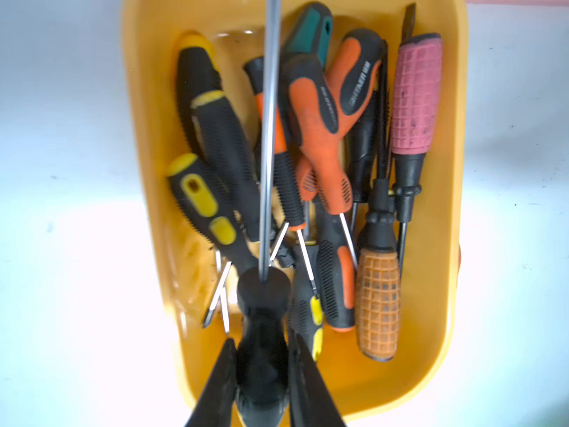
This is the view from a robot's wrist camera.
Q1. Estimate how far from the lens pixel (245, 366) is. [cm] No need to be exact.
A1. 8

Q2. Estimate how far from the lens pixel (329, 204) is. [cm] No need to be exact.
A2. 15

Q3. How far would I have to move to get from pixel (245, 366) to pixel (299, 151) in a straight line (cm)? No need to be exact.
A3. 11

Q4. What distance is pixel (379, 338) from the camera at (cm)? No need to be exact.
A4. 16

Q5. Depth to pixel (437, 381), please. [cm] No need to be exact.
A5. 25

Q6. Pixel (215, 253) — depth (cm)? No need to be exact.
A6. 18

Q7. Could you estimate how far pixel (349, 69) is from the camera (cm)? No need to be exact.
A7. 14

